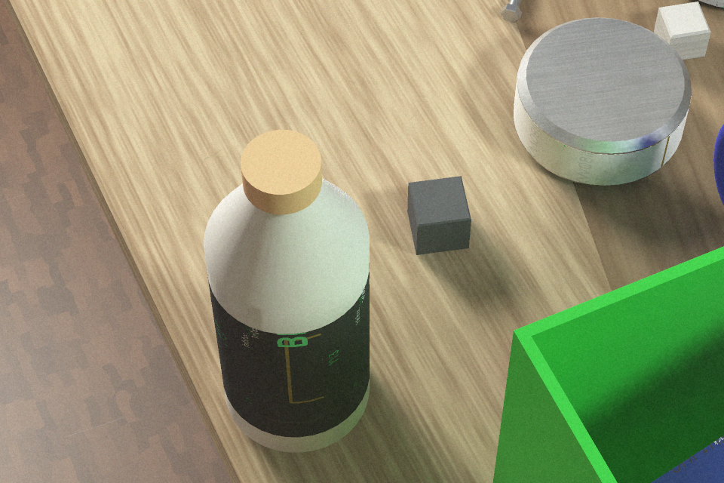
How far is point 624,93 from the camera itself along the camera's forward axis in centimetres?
83.2

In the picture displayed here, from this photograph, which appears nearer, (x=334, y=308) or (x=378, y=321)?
(x=334, y=308)

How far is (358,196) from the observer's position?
84.2 centimetres

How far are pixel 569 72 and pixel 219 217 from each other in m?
0.239

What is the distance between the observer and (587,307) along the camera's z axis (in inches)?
21.60

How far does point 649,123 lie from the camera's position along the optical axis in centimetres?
82.2

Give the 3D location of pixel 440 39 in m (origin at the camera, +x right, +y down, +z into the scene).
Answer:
(0.041, -0.105, 0.897)

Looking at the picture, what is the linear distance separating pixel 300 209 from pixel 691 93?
10.80 inches

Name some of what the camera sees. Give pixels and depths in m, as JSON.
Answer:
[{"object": "can", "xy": [601, 101], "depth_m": 0.829}, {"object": "cube", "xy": [439, 215], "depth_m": 0.805}]

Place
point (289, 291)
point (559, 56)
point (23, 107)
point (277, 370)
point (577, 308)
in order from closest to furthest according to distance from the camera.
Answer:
point (577, 308), point (289, 291), point (277, 370), point (559, 56), point (23, 107)

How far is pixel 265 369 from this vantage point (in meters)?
0.705

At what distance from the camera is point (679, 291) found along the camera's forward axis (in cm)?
56.4

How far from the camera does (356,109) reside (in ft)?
2.861

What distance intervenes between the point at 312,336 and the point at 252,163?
0.084 metres

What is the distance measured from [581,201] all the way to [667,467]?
0.610 feet

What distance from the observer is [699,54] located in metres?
0.886

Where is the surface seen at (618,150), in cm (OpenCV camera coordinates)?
(12.2, -4.3, 81.7)

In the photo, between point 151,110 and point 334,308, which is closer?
point 334,308
